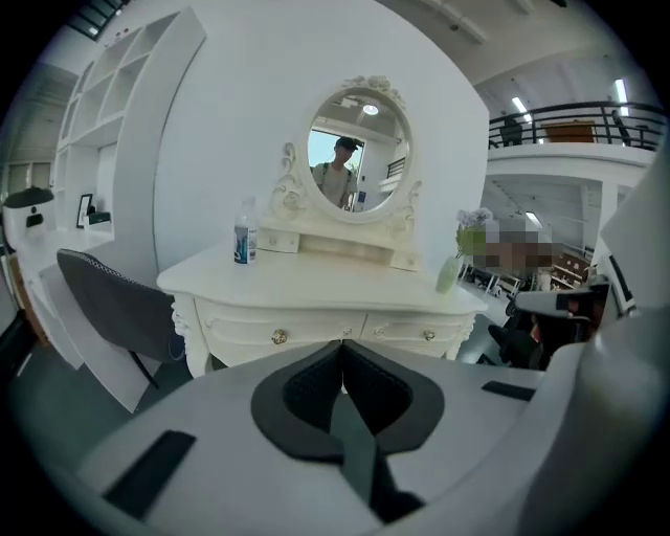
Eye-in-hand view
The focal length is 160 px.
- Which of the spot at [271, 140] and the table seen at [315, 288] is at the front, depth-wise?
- The table seen at [315, 288]
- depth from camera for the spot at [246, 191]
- 54.5 cm
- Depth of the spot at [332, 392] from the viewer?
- 9.0 cm
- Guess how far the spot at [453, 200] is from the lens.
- 71.1 cm
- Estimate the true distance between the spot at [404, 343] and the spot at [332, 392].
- 40.0 cm
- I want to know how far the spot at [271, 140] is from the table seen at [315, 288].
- 59.0 cm
